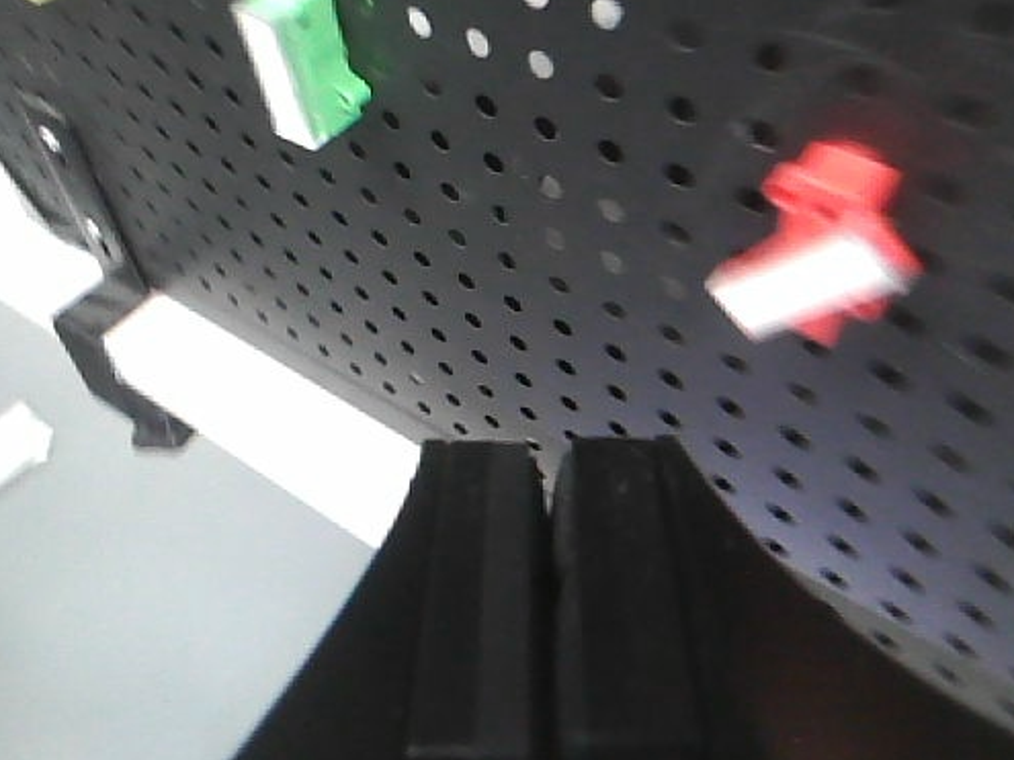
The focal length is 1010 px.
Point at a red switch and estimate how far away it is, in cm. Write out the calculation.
Position in the image: (820, 252)
Endpoints: (732, 323), (901, 176)
Apparent span = √((901 - 732)² + (323 - 176)²) = 224 px
Real span ≈ 4.4 cm
Depth = focal length × real span / apparent span = 1010 × 4.4 / 224 = 19.8 cm
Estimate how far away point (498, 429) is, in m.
0.330
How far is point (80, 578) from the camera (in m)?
1.459
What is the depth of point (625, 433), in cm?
28.8
